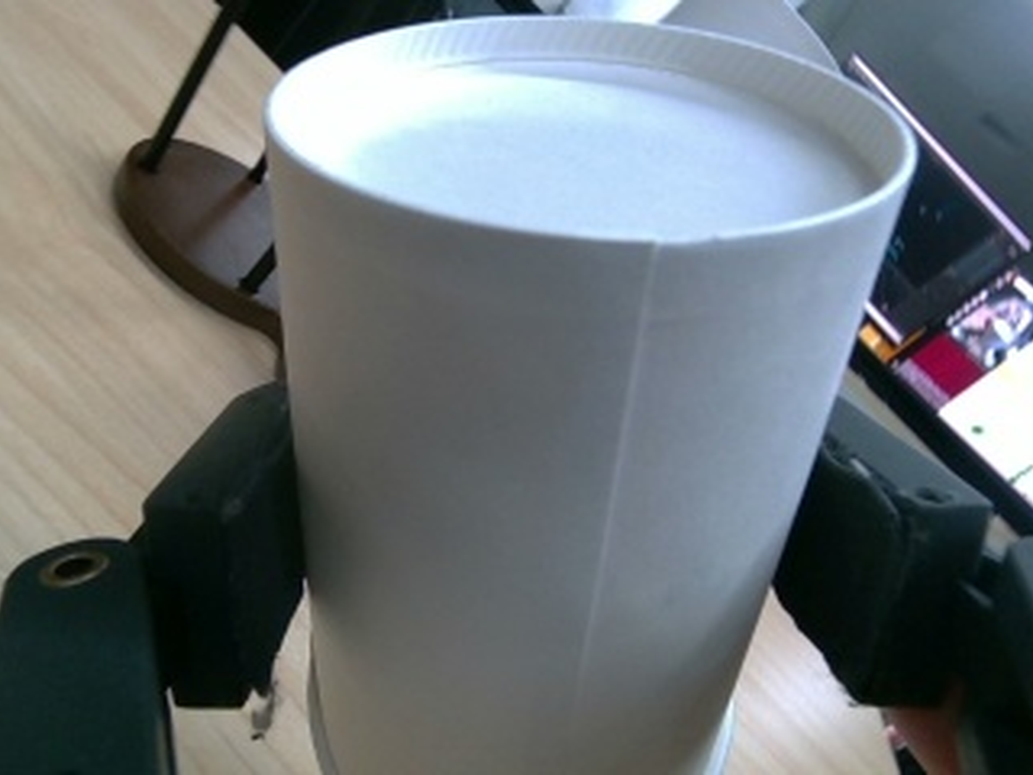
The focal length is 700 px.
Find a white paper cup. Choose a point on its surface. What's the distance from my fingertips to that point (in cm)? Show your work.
Where the fingertips would meet: pixel (528, 428), depth ≈ 11.2 cm
White paper cup: pixel (592, 198), depth ≈ 5.7 cm
Forward = object depth - fingertip depth = 5.7 - 11.2 = -5.5 cm
Right of the fingertips ≈ 0.1 cm
Down from the fingertips ≈ -2.2 cm
Distance = √(forward² + right² + down²) = √((-5.5)² + 0.1² + (-2.2)²) = 5.9 cm
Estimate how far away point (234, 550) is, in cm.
6.5
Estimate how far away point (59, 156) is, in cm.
26.2
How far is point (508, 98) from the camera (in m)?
0.07
